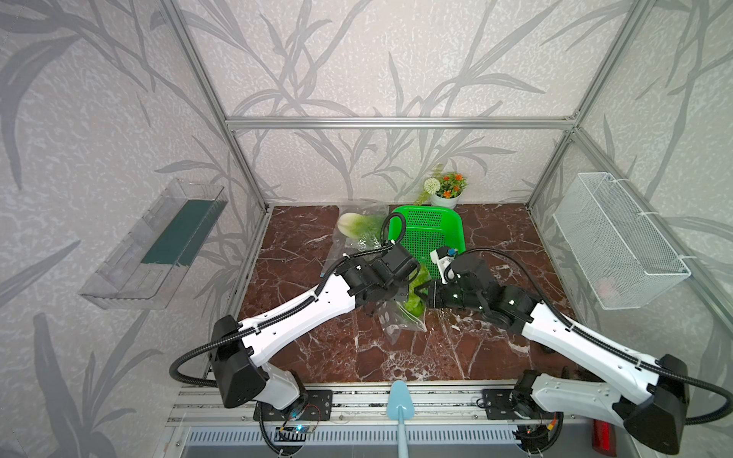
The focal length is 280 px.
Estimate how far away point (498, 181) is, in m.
1.193
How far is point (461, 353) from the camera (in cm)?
83.8
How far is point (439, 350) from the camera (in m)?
0.845
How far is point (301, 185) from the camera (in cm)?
119.6
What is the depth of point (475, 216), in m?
1.194
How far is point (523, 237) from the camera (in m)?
1.124
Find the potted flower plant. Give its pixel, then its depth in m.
(444, 191), 1.101 m
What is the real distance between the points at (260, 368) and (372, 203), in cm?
74.6
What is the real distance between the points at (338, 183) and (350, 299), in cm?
79.1
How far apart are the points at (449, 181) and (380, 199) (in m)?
0.320
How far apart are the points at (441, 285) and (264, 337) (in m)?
0.390
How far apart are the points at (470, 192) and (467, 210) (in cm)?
8.3
